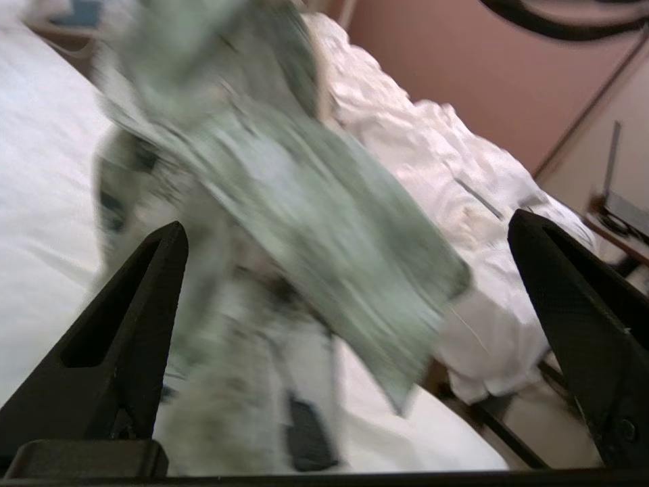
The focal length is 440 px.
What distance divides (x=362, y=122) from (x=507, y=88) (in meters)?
1.781

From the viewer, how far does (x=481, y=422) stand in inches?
49.36

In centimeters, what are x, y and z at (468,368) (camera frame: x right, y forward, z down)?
(34.6, 106.2, 30.3)

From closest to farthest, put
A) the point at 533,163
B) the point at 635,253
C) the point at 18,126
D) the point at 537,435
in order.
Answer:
the point at 18,126, the point at 635,253, the point at 537,435, the point at 533,163

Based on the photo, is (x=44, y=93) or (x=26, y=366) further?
(x=44, y=93)

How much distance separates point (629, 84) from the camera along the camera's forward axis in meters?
2.758

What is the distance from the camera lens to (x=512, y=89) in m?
2.515

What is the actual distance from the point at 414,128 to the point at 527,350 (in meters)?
0.582

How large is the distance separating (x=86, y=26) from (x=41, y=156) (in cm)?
95.1

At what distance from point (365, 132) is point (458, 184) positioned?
27.1 centimetres

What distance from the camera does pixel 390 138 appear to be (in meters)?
1.086

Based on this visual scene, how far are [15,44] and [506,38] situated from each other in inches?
91.29

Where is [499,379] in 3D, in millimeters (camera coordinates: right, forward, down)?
(412, 1044, 322)

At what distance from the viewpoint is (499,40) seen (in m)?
2.414

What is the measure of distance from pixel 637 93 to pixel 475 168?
2.210 meters

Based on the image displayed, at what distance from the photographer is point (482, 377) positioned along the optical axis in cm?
105.3

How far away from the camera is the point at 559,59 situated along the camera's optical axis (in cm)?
242.3

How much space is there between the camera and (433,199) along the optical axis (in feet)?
3.386

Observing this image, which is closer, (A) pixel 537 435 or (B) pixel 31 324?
(B) pixel 31 324

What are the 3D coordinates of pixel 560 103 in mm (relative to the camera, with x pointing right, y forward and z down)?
(1334, 2525, -795)

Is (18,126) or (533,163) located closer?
(18,126)

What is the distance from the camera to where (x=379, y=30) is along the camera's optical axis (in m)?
2.521

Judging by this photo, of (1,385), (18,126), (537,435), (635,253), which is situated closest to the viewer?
(1,385)
